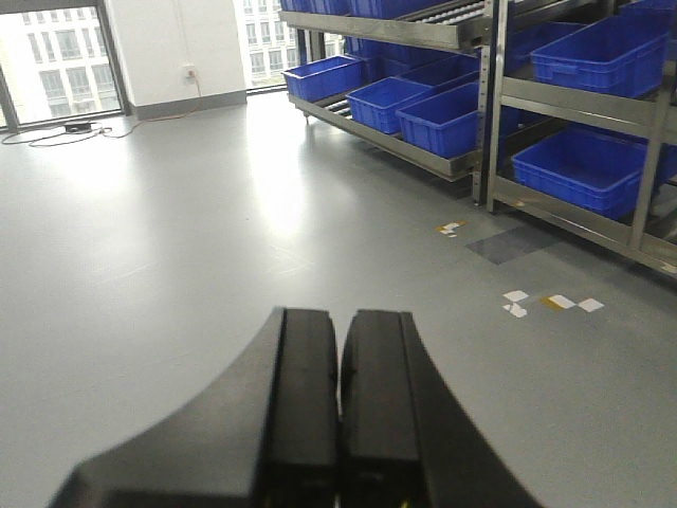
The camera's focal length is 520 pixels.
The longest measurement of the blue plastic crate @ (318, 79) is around forty-eight centimetres.
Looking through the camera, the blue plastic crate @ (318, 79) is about three hundred eighteen centimetres away.
